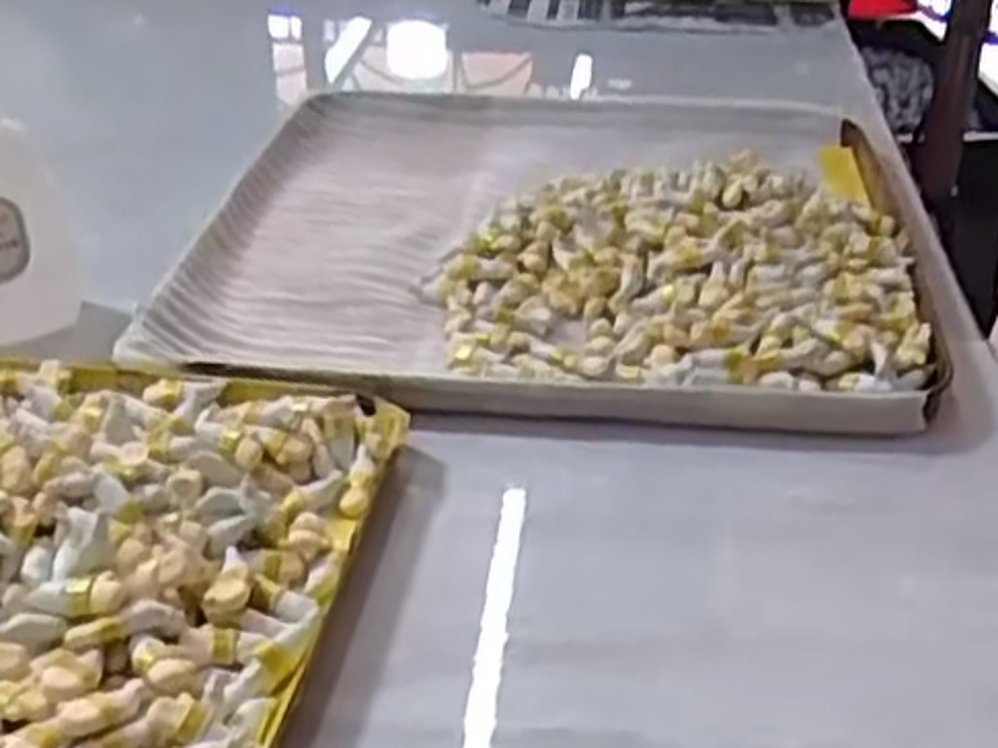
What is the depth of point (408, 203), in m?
0.432
